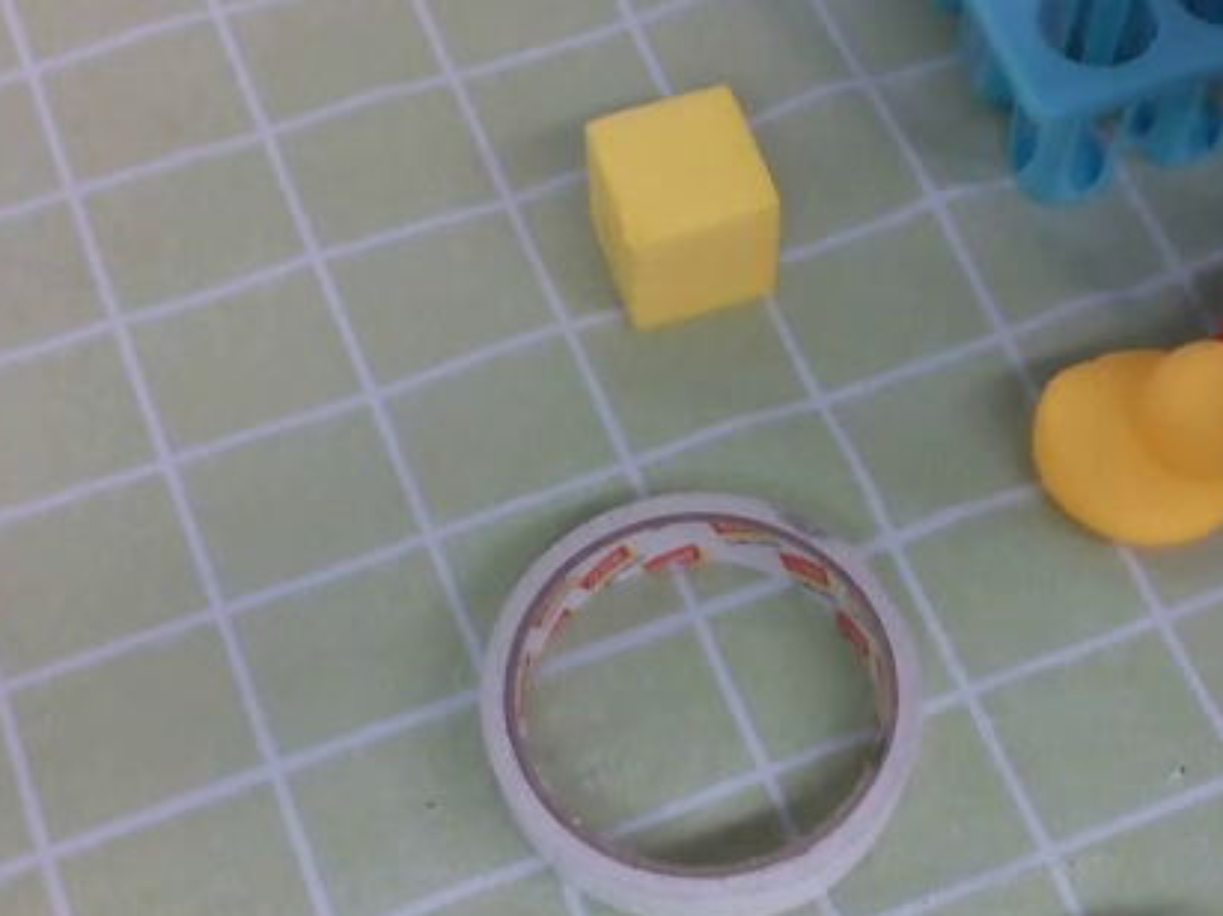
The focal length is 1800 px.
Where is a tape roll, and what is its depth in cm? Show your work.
Location: (682, 530)
Endpoints: (483, 709), (920, 709)
Size in pixels = 920 - 483 = 437 px
Physical size ≈ 9.4 cm
Depth = focal length × physical size / size in pixels = 1800 × 9.4 / 437 = 38.7 cm
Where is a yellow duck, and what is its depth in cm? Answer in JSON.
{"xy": [1153, 441], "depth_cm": 40.6}
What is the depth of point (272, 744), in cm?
40.0
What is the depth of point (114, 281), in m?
0.450
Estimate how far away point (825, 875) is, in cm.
38.1
